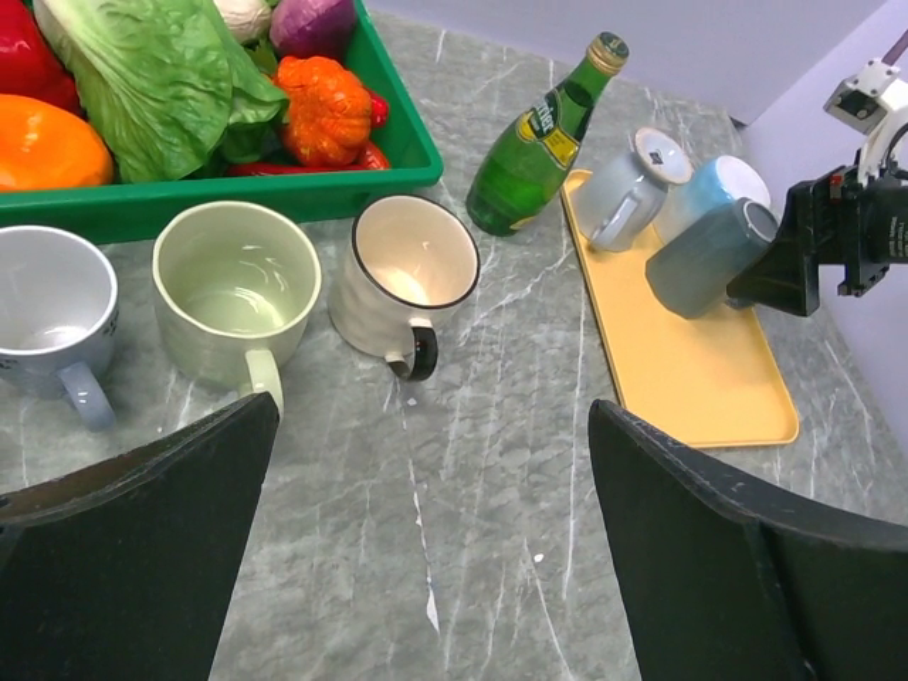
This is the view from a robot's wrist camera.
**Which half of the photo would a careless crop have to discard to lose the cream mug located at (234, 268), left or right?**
left

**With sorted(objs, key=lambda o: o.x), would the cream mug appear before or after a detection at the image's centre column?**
before

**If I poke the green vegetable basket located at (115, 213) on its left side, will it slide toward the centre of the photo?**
yes

